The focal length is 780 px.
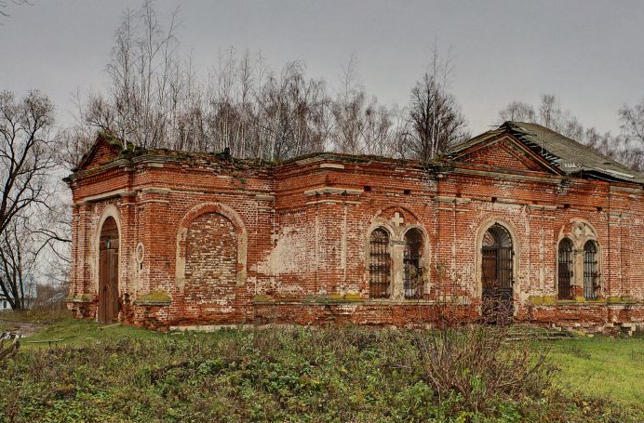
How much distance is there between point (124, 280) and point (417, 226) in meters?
7.34

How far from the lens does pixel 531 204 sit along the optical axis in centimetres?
2143

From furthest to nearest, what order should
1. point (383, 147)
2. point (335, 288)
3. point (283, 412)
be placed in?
point (383, 147) → point (335, 288) → point (283, 412)

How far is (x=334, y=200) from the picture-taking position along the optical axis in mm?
18296

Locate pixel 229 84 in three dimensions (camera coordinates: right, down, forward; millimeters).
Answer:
(-3220, -4435, 27082)

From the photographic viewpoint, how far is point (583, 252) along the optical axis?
74.1 feet

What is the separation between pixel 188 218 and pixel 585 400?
32.9 ft

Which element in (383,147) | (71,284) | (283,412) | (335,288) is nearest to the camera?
(283,412)

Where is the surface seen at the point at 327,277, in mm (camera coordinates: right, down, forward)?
(120, 1545, 18149)

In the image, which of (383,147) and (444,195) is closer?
(444,195)

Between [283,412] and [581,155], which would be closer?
[283,412]

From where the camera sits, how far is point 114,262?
19.9m

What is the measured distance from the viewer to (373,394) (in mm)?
11345

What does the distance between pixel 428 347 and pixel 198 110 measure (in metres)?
20.3

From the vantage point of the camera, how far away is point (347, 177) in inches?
729

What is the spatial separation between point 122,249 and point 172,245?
1.57 m

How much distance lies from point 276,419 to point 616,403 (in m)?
5.77

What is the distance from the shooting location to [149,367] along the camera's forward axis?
39.8ft

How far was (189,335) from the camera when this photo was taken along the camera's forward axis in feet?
57.2

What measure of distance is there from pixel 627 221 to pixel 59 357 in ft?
56.3

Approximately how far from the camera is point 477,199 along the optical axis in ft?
67.2

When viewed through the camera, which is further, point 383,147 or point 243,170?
point 383,147

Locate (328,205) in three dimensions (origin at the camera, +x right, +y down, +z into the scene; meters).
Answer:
(0.16, -0.13, 18.25)
